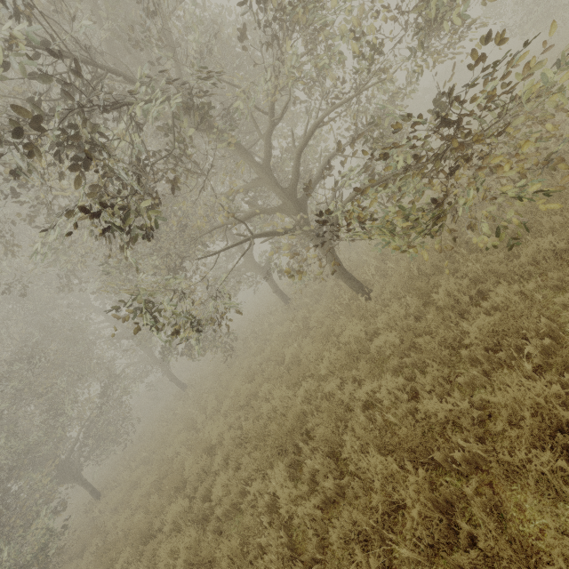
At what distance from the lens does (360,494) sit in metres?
3.88

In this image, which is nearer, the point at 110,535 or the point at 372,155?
the point at 372,155

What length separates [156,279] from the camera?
220 inches

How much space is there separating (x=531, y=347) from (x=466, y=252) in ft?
8.07

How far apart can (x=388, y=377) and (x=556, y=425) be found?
81.9 inches

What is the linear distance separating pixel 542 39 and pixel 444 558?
23341mm

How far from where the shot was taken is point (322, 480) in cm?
428

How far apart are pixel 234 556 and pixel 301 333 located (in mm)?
5994

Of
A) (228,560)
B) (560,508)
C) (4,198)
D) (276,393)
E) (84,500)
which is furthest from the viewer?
(84,500)

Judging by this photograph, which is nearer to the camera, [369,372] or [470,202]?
[470,202]

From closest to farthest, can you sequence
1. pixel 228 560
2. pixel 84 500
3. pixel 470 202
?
pixel 470 202 < pixel 228 560 < pixel 84 500

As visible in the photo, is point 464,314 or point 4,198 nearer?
point 464,314

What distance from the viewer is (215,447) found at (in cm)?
866

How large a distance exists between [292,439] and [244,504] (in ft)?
4.68

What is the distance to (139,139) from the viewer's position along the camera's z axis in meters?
4.00

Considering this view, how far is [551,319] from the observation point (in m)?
3.66

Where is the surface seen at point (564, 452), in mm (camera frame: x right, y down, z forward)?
(2446, 1466, 2488)

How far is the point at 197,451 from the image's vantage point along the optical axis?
807 cm

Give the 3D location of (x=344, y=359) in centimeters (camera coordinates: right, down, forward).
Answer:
(125, 157, 593)

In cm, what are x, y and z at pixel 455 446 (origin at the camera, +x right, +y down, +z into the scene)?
(196, 185, 325)

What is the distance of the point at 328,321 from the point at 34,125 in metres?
7.12

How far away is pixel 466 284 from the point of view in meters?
4.85

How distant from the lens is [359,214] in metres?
4.29
